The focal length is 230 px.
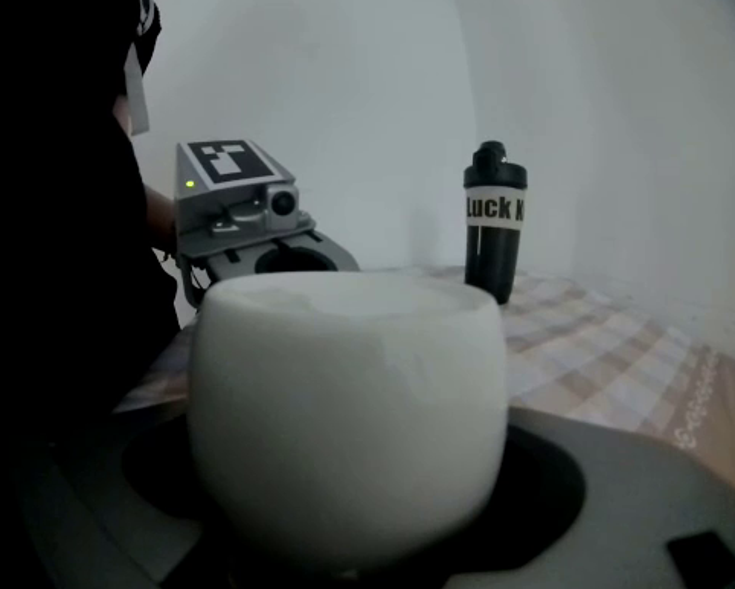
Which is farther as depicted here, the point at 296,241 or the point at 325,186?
the point at 325,186

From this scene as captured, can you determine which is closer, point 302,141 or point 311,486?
point 311,486

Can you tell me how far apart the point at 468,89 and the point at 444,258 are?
50.9cm

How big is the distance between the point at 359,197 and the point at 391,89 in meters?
0.305

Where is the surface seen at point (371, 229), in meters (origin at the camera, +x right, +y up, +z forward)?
(0.011, 0.163, 0.564)

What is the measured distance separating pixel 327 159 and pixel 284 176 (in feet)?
1.356

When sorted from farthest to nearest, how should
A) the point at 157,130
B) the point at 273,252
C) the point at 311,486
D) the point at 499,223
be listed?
1. the point at 157,130
2. the point at 499,223
3. the point at 273,252
4. the point at 311,486

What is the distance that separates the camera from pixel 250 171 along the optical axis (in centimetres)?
13.4

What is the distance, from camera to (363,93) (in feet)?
1.497

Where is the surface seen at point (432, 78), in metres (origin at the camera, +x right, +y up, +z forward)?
(0.194, 0.581, 0.476)

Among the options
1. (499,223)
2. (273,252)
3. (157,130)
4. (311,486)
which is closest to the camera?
(311,486)

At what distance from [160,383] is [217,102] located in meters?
0.625

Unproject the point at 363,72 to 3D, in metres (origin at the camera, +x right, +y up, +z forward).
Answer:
(0.006, 0.557, 0.438)

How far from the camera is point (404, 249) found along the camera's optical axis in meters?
0.601

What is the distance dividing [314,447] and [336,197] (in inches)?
21.53

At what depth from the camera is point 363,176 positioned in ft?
1.708

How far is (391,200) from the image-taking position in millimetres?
555

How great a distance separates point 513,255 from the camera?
28.4 centimetres

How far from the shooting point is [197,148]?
116 mm

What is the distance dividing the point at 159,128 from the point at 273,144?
0.318m

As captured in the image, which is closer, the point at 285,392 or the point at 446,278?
the point at 285,392

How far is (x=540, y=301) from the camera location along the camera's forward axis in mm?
311

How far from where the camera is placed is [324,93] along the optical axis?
0.437 m
